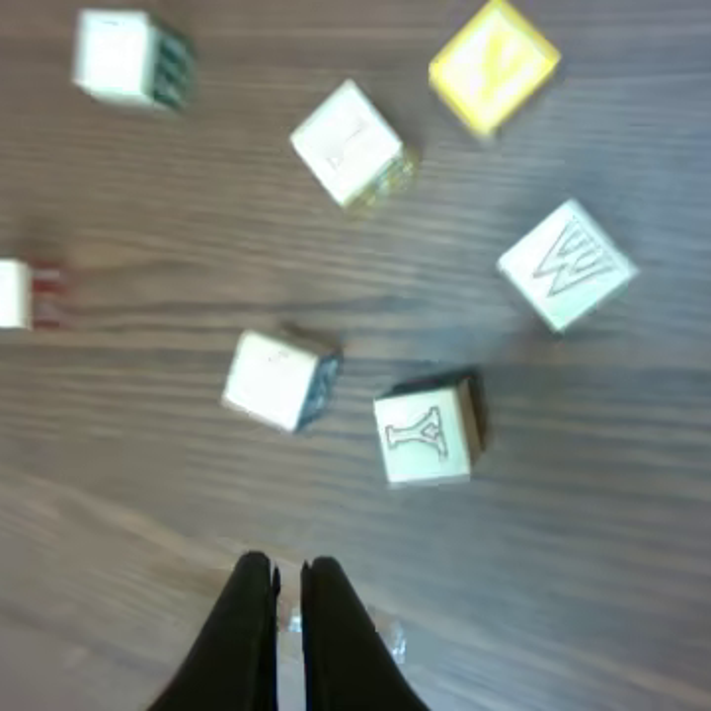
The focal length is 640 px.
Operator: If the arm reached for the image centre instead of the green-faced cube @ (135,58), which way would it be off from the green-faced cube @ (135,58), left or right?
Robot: Right.
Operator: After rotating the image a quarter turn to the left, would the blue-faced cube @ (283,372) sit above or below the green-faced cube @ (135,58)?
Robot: Above.
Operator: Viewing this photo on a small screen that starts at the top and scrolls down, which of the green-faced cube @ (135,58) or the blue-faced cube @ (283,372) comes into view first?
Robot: The green-faced cube.
